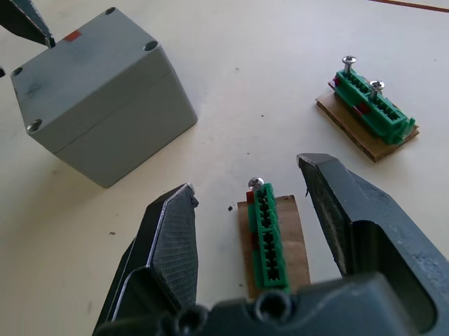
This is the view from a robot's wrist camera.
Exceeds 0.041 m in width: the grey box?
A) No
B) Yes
B
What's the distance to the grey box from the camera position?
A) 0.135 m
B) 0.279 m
A
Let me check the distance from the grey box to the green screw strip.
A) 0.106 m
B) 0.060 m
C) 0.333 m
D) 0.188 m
A
